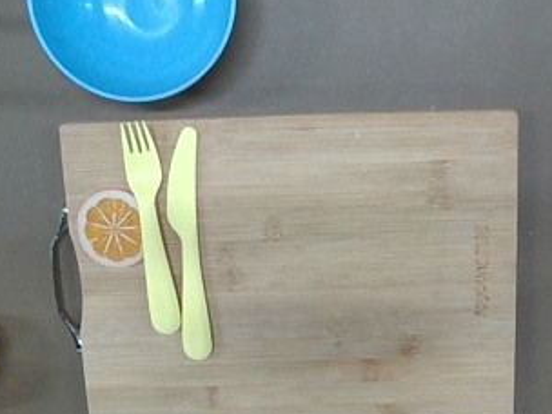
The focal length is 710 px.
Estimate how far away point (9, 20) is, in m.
0.505
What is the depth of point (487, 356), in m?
0.533
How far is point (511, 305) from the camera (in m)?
0.526
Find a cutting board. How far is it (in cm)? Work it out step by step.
Location: (356, 284)
Opposite edges: (80, 277), (515, 265)
Size in the image = sqrt((515 - 80)^2 + (277 - 265)^2) = 435 px
Real size ≈ 32.4 cm
Depth = focal length * real size / size in the image = 710 * 32.4 / 435 = 52.9 cm
